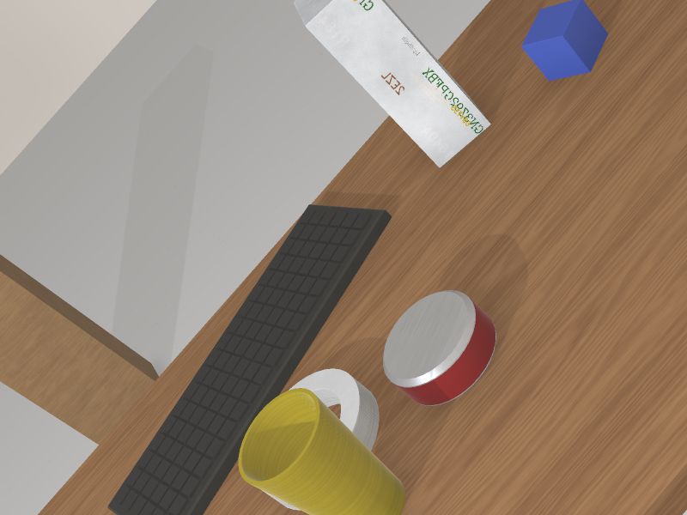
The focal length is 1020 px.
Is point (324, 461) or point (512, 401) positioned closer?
point (324, 461)

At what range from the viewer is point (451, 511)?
67.4 cm

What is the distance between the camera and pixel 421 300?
2.555 feet

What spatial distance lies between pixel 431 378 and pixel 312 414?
3.49 inches

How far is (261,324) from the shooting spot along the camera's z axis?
957 millimetres

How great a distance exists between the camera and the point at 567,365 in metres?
0.685

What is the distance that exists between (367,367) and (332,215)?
20.8 centimetres

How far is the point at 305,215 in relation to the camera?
40.56 inches

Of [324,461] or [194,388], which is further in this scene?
[194,388]

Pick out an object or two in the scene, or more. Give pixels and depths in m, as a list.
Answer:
- can (439, 348): 0.729 m
- cup (322, 465): 0.653 m
- keyboard (250, 362): 0.929 m
- box (397, 72): 0.888 m

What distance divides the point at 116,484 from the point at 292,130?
205.1 cm

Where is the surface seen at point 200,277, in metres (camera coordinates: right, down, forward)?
(-0.389, 0.055, 2.765)

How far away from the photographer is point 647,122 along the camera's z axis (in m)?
0.785

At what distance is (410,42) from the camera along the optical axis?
0.876 metres

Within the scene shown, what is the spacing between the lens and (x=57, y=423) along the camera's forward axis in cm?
280.8

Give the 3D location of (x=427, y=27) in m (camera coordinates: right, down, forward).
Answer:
(0.228, -0.628, 2.770)

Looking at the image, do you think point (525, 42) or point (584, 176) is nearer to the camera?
point (584, 176)

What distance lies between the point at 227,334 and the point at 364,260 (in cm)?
15.9
